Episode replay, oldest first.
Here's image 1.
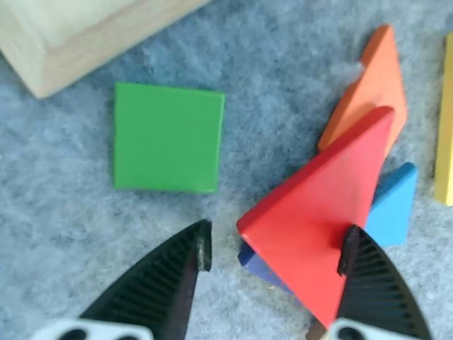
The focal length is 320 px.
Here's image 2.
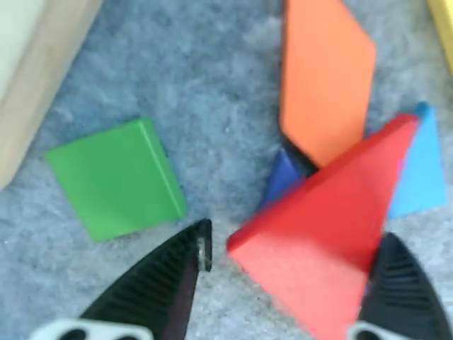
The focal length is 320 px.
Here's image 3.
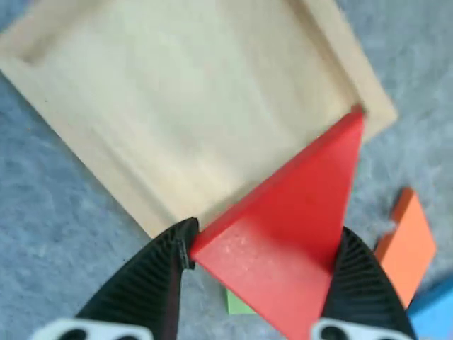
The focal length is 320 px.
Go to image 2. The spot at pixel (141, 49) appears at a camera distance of 9.7 centimeters.
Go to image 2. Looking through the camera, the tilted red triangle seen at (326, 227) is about 10.0 centimeters away.
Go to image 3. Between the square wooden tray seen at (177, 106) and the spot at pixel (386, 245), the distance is 11.8 centimeters.
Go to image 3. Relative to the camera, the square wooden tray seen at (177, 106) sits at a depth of 13.8 centimeters.
